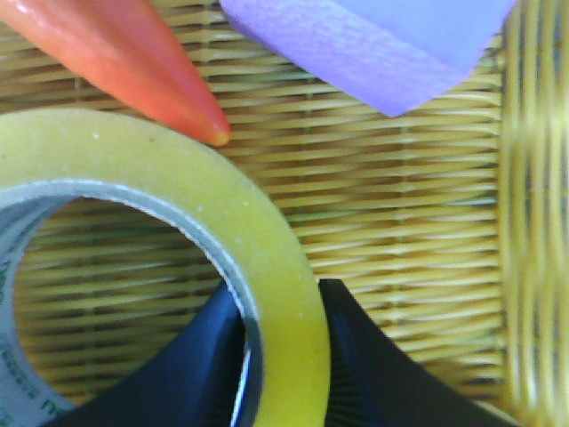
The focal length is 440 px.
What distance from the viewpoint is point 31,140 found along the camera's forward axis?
0.09 m

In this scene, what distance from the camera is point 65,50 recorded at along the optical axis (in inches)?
4.44

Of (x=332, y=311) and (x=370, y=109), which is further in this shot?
(x=370, y=109)

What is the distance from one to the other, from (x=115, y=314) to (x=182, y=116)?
69mm

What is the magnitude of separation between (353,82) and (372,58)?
0.03 metres

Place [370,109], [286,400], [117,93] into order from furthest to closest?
[370,109], [117,93], [286,400]

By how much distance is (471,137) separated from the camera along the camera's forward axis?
0.15 metres

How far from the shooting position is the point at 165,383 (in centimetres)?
6.8

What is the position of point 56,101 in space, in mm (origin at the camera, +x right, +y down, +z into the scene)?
(-71, -32, 139)

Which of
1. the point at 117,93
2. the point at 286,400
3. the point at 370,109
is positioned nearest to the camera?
the point at 286,400

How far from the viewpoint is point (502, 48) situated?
0.475ft

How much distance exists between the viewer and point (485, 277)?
151mm

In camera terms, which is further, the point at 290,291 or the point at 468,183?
the point at 468,183

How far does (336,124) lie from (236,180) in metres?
0.07

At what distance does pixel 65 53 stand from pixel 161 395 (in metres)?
0.09

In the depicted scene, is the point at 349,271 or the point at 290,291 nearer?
the point at 290,291

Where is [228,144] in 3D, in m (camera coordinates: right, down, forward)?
(-0.018, -0.019, 0.144)

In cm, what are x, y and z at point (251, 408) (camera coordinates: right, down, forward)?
(-0.6, 4.3, 9.3)

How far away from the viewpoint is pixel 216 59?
140 millimetres

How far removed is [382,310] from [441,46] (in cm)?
9.4

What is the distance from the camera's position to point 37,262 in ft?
0.47

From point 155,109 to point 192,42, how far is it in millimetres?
28

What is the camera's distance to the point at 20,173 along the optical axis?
85mm
